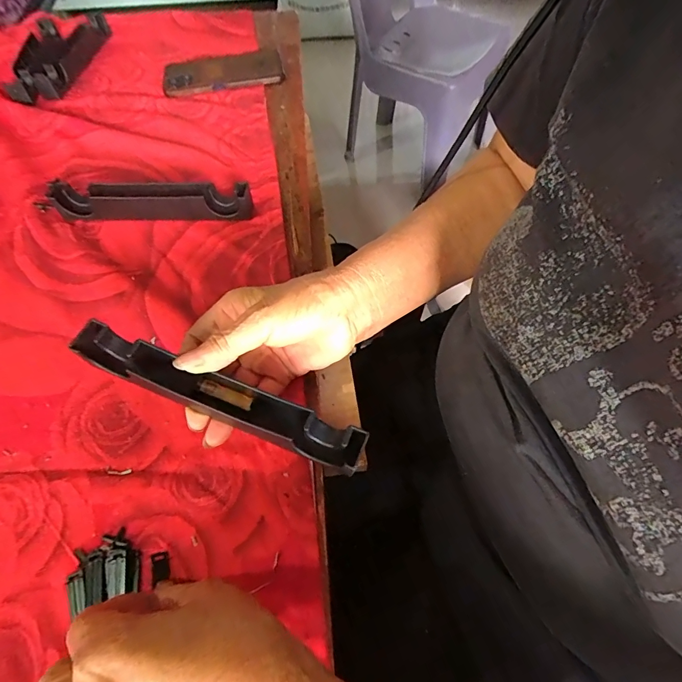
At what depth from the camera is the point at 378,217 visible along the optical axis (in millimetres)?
1276

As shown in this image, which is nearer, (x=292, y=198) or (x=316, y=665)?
(x=316, y=665)

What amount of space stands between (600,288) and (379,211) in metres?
1.15

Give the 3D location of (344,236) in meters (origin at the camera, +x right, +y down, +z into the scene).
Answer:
(0.012, -0.316, 1.226)

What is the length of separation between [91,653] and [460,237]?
0.33 metres

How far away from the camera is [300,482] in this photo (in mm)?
284

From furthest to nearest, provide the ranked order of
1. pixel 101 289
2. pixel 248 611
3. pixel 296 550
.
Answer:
pixel 101 289, pixel 296 550, pixel 248 611

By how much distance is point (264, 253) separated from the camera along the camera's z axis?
39.6 centimetres

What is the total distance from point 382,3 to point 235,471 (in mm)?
1199

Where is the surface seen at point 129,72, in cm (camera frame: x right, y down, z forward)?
(-30.6, -38.8, 58.7)

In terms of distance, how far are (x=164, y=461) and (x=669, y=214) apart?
1.051ft

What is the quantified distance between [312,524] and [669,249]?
0.24m

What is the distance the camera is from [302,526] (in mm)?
270

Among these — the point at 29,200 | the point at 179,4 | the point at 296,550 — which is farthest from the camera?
the point at 179,4

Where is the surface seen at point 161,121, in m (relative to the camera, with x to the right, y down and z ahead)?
(-0.225, -0.274, 0.509)

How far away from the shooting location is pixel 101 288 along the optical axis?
377 millimetres

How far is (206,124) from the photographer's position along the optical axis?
19.98 inches

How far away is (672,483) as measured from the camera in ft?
0.54

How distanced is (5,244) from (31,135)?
0.592 ft

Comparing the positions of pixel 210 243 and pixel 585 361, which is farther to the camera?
pixel 210 243

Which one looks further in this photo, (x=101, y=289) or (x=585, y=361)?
(x=101, y=289)

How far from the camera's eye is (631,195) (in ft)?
0.54

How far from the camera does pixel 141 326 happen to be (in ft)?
1.17
